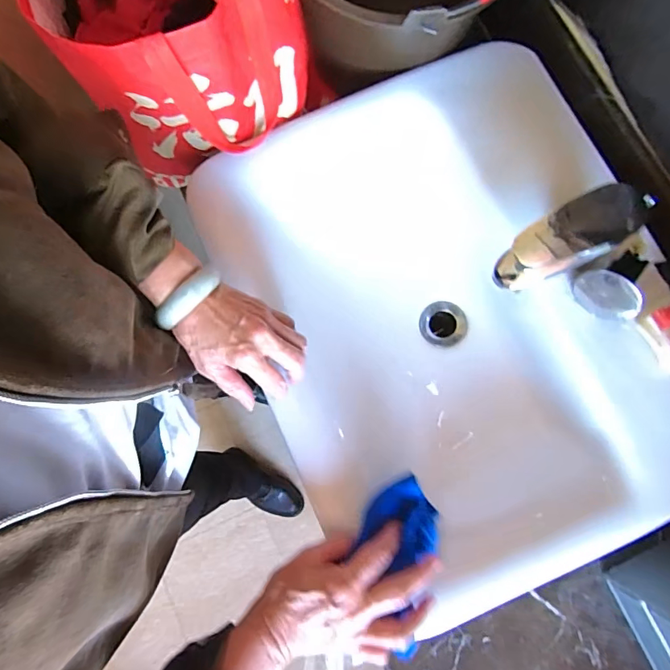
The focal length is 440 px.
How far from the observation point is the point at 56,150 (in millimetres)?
297

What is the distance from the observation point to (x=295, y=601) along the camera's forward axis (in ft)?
1.181

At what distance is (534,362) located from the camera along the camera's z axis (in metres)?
0.515

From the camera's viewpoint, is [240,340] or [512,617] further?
[512,617]

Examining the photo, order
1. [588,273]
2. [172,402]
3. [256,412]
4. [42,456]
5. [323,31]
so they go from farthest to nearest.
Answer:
[256,412], [323,31], [588,273], [172,402], [42,456]

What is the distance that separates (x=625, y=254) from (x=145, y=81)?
1.573ft

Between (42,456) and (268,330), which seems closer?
(42,456)

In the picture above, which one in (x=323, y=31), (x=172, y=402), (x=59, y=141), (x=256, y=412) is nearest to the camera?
(x=59, y=141)

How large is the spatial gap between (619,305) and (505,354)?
13.9cm

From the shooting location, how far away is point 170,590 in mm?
1074

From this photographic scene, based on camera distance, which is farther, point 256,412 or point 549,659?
point 256,412

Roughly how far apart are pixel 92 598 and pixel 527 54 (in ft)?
1.951

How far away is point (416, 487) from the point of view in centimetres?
42.5

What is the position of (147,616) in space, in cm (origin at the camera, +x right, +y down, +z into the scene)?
(-43.7, 65.7, 103.7)

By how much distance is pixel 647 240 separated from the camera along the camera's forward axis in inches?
17.52

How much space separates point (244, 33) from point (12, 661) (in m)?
0.466

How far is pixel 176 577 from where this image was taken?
1.091m

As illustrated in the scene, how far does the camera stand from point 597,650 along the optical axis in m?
0.484

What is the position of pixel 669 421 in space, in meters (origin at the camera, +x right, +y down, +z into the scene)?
(0.325, 0.084, 0.432)

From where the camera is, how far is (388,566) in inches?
14.82

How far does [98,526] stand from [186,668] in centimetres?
18.7

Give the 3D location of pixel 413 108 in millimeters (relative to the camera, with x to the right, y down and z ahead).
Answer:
(87, -252, 494)

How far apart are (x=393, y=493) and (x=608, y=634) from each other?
30.9cm
